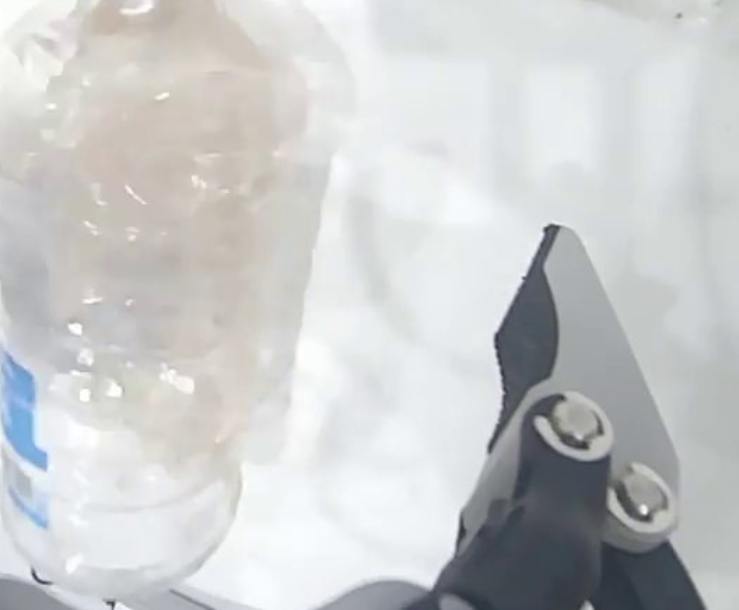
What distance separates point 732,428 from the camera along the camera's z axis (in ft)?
0.654

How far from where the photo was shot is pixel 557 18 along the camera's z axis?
14.7 centimetres

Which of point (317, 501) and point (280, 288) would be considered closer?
point (280, 288)

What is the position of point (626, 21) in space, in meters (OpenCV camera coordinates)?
(0.054, -0.059, 0.147)

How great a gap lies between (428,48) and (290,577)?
7.46 inches

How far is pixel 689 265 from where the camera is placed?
17.6 centimetres

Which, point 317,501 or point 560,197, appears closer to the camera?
point 560,197

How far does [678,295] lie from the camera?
180 mm

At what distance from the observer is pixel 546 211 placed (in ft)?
0.562

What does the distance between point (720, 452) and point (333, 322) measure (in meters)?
0.105

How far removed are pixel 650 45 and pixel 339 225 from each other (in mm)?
80

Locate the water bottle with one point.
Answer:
(147, 125)

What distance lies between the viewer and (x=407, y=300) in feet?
0.618

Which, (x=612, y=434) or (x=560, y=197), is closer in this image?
(x=612, y=434)

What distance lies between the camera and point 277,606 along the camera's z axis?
0.866ft

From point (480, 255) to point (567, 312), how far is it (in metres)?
0.069

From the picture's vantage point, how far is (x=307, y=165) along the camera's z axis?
0.552 feet

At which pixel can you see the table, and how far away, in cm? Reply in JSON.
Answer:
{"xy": [729, 321], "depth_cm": 18.2}

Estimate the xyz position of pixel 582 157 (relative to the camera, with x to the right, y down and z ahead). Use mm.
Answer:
(48, -34, 163)
